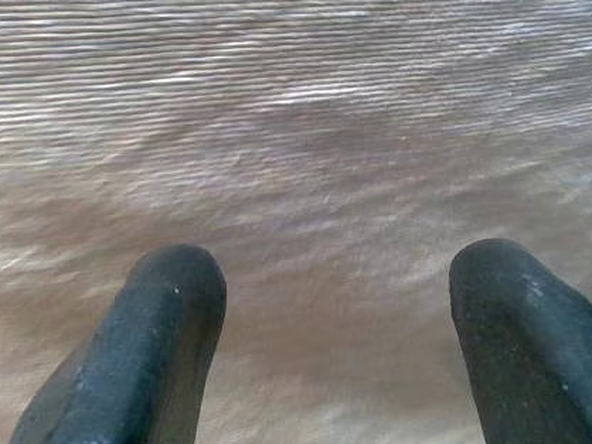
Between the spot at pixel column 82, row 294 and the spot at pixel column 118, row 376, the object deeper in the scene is the spot at pixel column 82, row 294.
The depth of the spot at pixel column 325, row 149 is 0.192 m.
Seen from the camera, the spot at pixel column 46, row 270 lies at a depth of 0.178 m.
